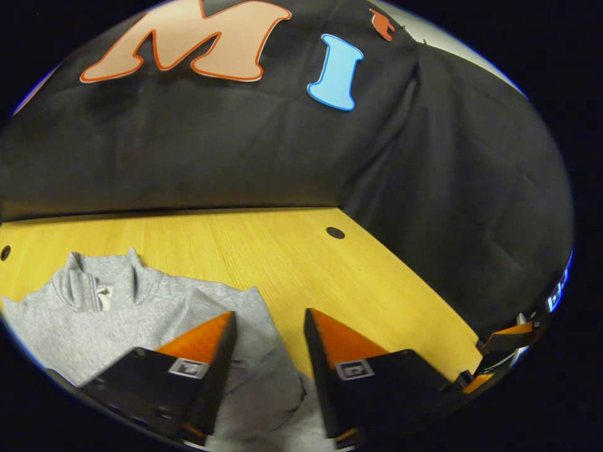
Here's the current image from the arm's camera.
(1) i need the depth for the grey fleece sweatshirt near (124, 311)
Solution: Somewhere near 145 mm.
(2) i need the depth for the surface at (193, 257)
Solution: Somewhere near 289 mm.
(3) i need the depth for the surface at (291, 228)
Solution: Somewhere near 459 mm.
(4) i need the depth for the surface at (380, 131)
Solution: Somewhere near 495 mm.
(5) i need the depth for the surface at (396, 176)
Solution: Somewhere near 571 mm.
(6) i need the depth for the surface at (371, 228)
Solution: Somewhere near 690 mm.
